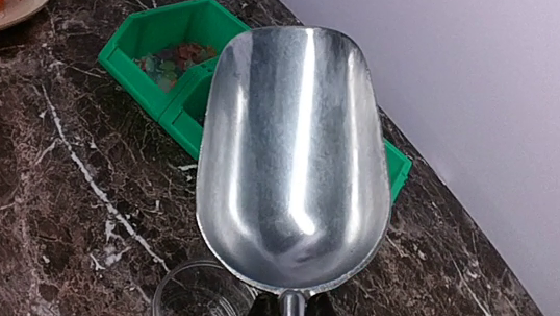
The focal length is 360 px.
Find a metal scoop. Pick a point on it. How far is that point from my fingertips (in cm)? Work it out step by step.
Where the fingertips would meet: at (291, 308), depth ~ 9.4 cm
Metal scoop: at (294, 186), depth ~ 10.2 cm
Ahead = object depth - fingertip depth = 10.2 - 9.4 = 0.8 cm
Right of the fingertips ~ 0.1 cm
Down from the fingertips ~ -3.5 cm
Straight-line distance = sqrt(ahead**2 + right**2 + down**2) = sqrt(0.8**2 + 0.1**2 + (-3.5)**2) = 3.6 cm
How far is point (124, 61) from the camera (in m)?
0.375
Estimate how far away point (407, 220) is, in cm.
47.1
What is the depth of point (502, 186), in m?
0.522
